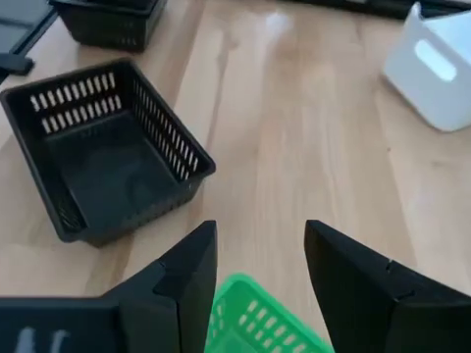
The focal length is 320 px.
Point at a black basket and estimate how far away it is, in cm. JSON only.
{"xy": [121, 163], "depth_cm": 28.7}
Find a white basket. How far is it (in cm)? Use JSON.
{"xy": [462, 68], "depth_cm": 31.0}
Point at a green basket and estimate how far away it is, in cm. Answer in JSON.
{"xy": [253, 325], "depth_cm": 19.8}
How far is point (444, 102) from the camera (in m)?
0.34
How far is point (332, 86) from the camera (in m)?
0.39
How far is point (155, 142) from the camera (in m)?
0.30
